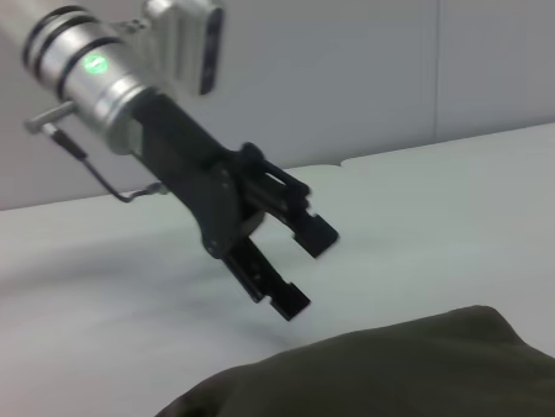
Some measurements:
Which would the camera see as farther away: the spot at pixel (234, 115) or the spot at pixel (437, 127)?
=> spot at pixel (437, 127)
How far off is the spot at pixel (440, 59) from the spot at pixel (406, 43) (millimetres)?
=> 69
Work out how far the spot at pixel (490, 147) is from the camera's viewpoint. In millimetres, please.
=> 1074
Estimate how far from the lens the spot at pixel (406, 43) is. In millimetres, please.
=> 1064
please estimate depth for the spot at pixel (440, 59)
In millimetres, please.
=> 1098
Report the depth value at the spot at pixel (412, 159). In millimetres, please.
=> 1029
